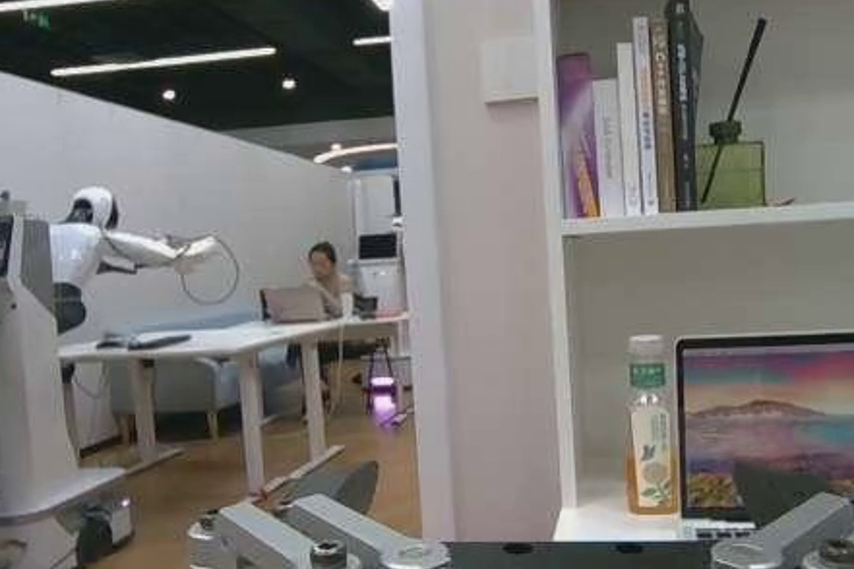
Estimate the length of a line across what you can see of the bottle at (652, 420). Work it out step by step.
Physical size ~ 20.3 cm
Opposite edges: (652, 335), (652, 513)
Apparent size = 513 - 335 = 178 px
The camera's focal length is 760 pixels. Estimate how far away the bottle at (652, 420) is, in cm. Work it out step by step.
Distance = focal length * physical size / apparent size = 760 * 20.3 / 178 = 86.7 cm
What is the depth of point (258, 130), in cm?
655.0
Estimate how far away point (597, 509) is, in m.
0.908
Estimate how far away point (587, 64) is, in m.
0.923
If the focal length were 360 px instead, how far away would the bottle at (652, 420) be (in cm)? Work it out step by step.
Distance = focal length * physical size / apparent size = 360 * 20.3 / 178 = 41.1 cm
